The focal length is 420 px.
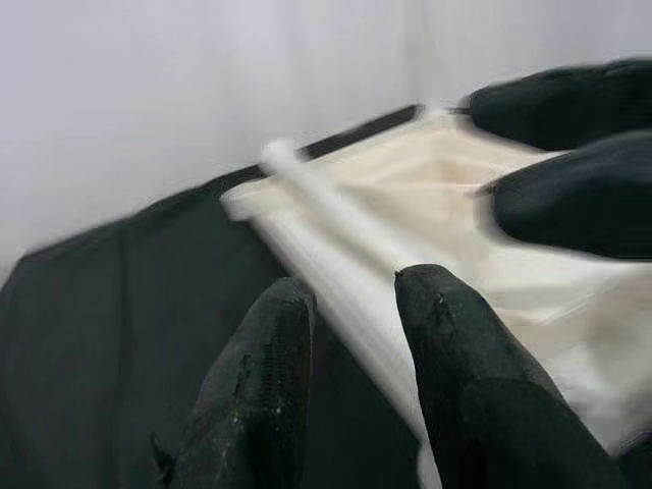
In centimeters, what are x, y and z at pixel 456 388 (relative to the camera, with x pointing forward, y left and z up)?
(6.2, -1.9, -2.1)

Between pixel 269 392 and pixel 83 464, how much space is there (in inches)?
11.61

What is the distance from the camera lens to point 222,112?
2.578 ft

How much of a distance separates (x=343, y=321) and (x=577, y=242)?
24.1 cm

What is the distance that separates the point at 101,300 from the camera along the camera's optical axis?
1.561ft

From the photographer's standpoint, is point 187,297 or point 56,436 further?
point 187,297

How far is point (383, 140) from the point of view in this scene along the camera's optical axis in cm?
62.7

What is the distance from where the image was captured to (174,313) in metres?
0.41

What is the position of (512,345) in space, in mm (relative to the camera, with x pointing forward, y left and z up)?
(66, -29, -16)

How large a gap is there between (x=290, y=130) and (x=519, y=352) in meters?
0.83

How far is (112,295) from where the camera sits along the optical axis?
477 mm

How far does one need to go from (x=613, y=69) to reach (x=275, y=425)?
15.8cm

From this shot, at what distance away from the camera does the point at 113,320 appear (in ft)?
1.41

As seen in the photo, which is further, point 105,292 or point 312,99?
point 312,99

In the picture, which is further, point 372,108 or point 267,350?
point 372,108

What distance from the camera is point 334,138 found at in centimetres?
86.2

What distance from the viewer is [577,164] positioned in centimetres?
9.3

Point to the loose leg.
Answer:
(336, 214)
